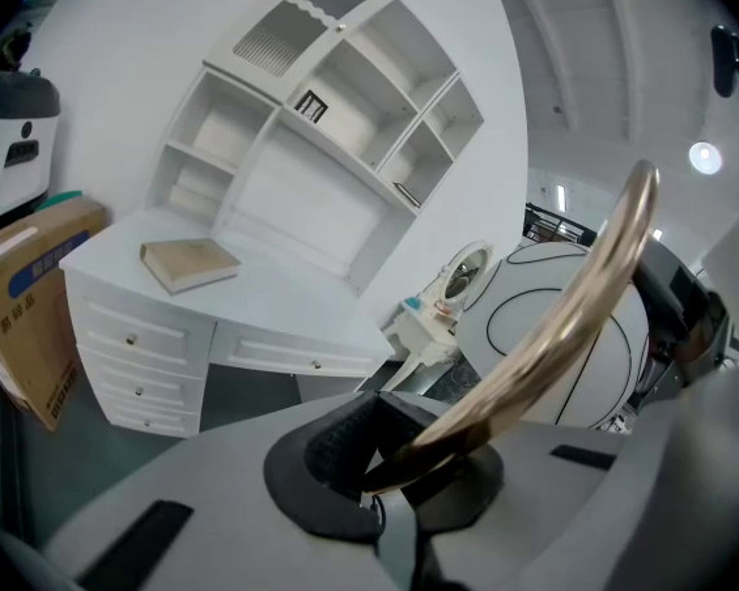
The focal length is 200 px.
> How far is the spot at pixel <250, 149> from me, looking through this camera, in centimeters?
approximately 47.0 cm
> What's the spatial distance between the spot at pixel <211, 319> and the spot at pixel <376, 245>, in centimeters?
approximately 82.0 cm
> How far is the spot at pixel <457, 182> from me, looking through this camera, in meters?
approximately 1.124 m
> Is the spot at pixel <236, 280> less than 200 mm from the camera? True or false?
false
